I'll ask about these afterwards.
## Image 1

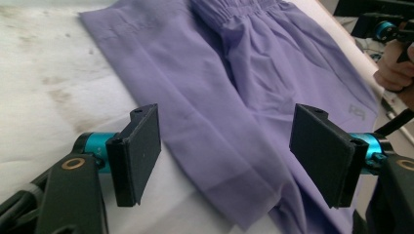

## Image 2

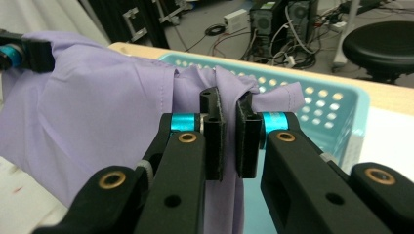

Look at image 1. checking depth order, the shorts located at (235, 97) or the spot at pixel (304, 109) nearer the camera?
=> spot at pixel (304, 109)
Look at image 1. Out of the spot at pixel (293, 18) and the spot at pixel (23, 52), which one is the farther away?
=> spot at pixel (293, 18)
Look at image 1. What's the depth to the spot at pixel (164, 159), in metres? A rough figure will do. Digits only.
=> 0.10
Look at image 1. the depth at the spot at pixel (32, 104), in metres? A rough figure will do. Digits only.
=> 0.09
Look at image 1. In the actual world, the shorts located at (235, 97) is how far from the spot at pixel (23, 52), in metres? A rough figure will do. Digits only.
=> 0.10
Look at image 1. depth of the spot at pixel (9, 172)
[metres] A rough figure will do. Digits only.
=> 0.07
